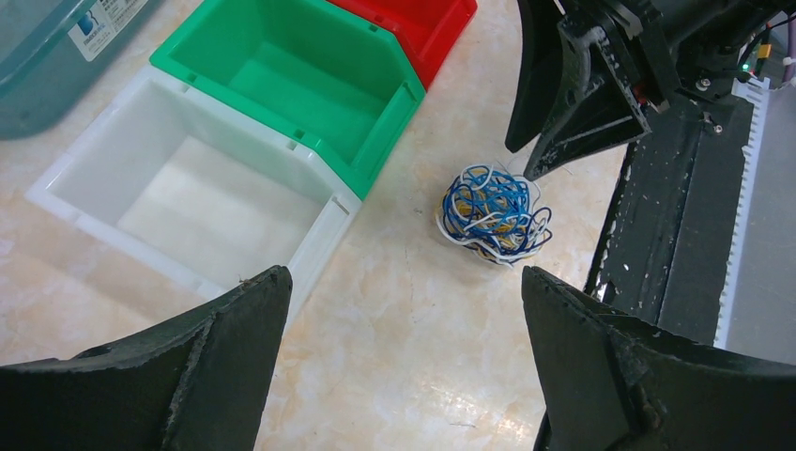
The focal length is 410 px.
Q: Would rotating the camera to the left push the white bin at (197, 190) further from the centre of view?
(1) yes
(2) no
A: (2) no
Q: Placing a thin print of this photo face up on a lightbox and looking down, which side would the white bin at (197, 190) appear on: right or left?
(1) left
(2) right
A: (1) left
